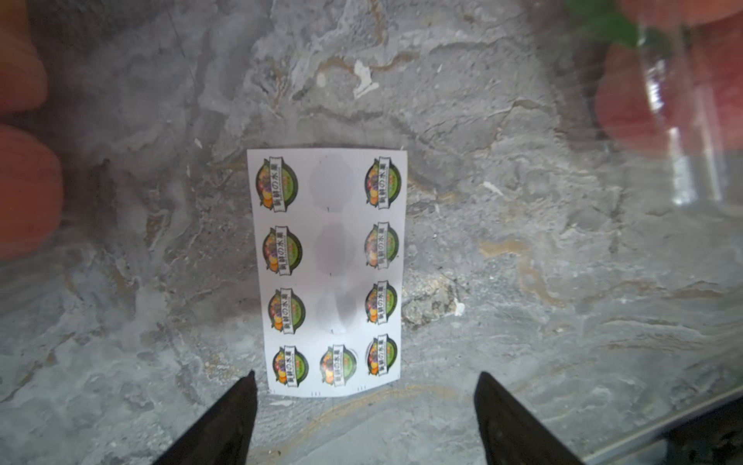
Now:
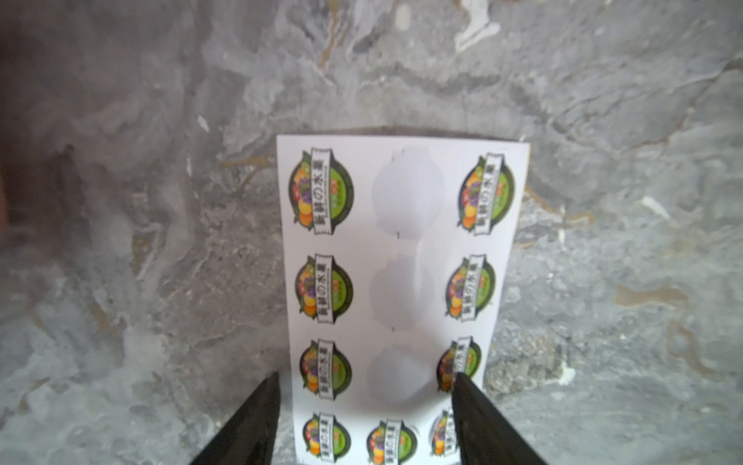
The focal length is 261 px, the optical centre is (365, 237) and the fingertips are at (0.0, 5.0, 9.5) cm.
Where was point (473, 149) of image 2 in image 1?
[370, 154]
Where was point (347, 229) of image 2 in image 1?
[295, 208]
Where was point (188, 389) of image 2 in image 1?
[184, 336]
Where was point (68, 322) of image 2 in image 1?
[94, 285]
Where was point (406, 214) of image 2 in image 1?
[332, 196]
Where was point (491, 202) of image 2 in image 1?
[387, 187]
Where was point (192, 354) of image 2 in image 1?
[188, 306]
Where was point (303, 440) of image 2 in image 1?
[273, 371]
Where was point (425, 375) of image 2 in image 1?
[358, 310]
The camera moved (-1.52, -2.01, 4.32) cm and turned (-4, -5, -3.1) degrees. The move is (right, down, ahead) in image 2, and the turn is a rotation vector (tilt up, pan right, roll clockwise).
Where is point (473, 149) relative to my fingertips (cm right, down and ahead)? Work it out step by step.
In image 1: (370, 154)
Lens distortion: small
Corrected for the turn = (370, 154) rotated by (4, 5, 3.1) degrees = (398, 134)
Parallax in x = 398 - 473 = -75 px
Pixels from centre = 398 - 365 = 33 px
Depth = (focal length * move right - pixels from centre * move ahead) / parallax = (261 * (-1.52) - 33 * 4.32) / (-75) = (-396.72 - 142.56) / (-75) = -539.28 / (-75) = 7.2 cm
Right of the camera = (x - centre x) * depth / focal length = (473 - 365) * 7.2 / 261 = 3.0 cm
Down from the camera = (y - centre y) * depth / focal length = (149 - 237) * 7.2 / 261 = -2.4 cm
Offset = (right, down, depth) - fingertips = (3.0, -2.4, 7.2) - (0.0, 5.0, 9.5) = (3.0, -7.4, -2.3) cm
Between the fingers? no
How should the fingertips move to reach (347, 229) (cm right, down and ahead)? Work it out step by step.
In image 1: (295, 208)
Lens distortion: small
Corrected for the turn = (295, 208) rotated by (4, 5, 3.1) degrees = (320, 187)
Parallax in y = 187 - 229 = -42 px
Pixels from centre = 187 - 237 = -50 px
Depth = (focal length * move down - pixels from centre * move ahead) / parallax = (261 * (-2.01) - (-50) * 4.32) / (-42) = (-524.61 - (-216)) / (-42) = -308.61 / (-42) = 7.3 cm
Right of the camera = (x - centre x) * depth / focal length = (347 - 365) * 7.3 / 261 = -0.5 cm
Down from the camera = (y - centre y) * depth / focal length = (229 - 237) * 7.3 / 261 = -0.2 cm
Offset = (right, down, depth) - fingertips = (-0.5, -0.2, 7.3) - (0.0, 5.0, 9.5) = (-0.5, -5.2, -2.2) cm
Between the fingers? no
